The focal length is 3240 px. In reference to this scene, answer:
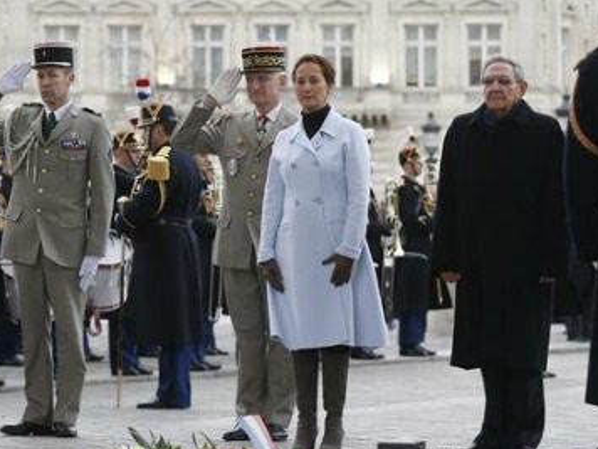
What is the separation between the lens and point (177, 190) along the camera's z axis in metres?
20.7

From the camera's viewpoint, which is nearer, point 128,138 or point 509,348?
point 509,348

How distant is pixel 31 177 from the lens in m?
17.6

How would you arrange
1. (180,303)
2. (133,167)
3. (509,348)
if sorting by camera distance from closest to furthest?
(509,348)
(180,303)
(133,167)

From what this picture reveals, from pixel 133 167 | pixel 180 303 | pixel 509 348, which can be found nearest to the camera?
pixel 509 348

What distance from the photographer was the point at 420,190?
3041 centimetres

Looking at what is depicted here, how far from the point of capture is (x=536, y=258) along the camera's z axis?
50.6 feet

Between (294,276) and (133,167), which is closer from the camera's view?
(294,276)

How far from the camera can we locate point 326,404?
1595 cm

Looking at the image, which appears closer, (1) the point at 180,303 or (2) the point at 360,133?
(2) the point at 360,133

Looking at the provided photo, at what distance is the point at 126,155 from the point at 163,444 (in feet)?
42.8

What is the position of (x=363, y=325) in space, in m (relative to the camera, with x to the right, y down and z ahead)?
(0.32, 0.49, 15.89)

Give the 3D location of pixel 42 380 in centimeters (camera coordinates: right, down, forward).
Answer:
(-139, 85, 1757)

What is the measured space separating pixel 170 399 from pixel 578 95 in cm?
855

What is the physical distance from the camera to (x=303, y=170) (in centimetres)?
1582

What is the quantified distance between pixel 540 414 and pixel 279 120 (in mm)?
2383

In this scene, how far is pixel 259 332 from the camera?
17.0m

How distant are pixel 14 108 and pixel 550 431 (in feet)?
11.4

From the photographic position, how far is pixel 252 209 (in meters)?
17.0

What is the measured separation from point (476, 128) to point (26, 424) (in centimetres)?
337

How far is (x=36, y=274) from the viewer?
1770 cm

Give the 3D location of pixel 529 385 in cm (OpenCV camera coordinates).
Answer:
(111, 77, 1555)

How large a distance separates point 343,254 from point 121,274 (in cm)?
619
